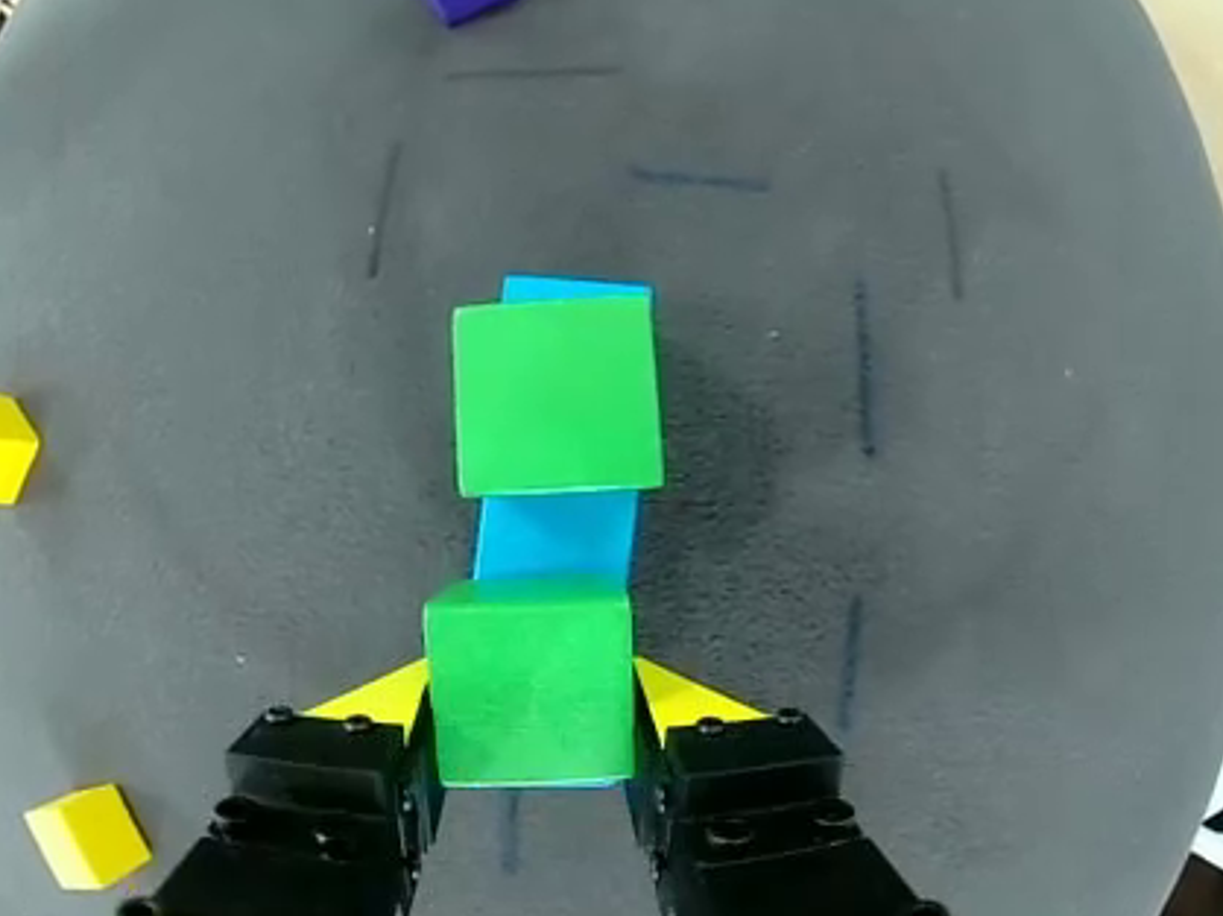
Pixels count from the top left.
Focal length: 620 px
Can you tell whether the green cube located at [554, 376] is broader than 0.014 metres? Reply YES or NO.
YES

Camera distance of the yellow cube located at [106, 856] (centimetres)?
About 12.4 centimetres

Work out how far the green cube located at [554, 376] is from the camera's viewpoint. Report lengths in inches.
About 3.6 inches

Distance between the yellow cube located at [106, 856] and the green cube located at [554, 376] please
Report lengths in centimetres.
About 20.6 centimetres

